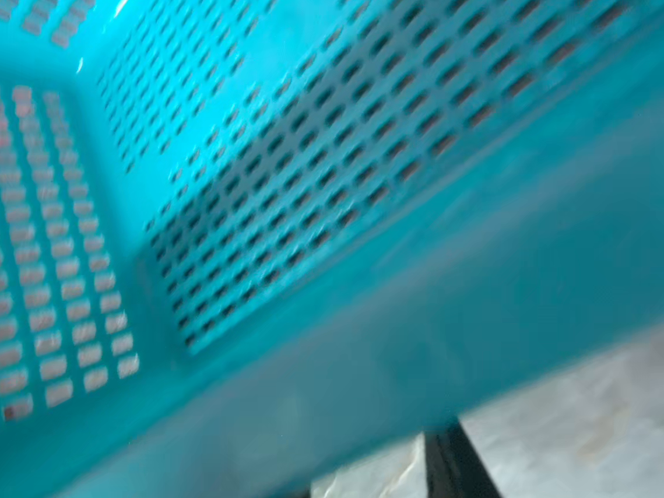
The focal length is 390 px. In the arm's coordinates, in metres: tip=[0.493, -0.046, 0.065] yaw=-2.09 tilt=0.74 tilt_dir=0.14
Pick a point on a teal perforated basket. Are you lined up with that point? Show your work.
Teal perforated basket: at (274, 146)
Going straight down, the gripper lands at: (436, 368)
Offset right in the image ≈ -0.073 m
Offset up in the image ≈ 0.081 m
Image right, in the arm's axes = (cos(yaw), sin(yaw)) = (cos(-2.09), sin(-2.09)) = (-0.496, -0.868)
Image up, in the arm's axes = (-sin(yaw), cos(yaw)) = (0.868, -0.496)
Move = offset right × image right + offset up × image up = -0.073 × (-0.496, -0.868) + 0.081 × (0.868, -0.496) = (0.107, 0.023) m
Target = tip + move = (0.493, -0.046) + (0.107, 0.023) = (0.600, -0.023) m
Distance to move = √(0.107² + 0.023²) = 0.109 m
Lined up (within 0.02 m)? 0.109 ≥ 0.02, so no
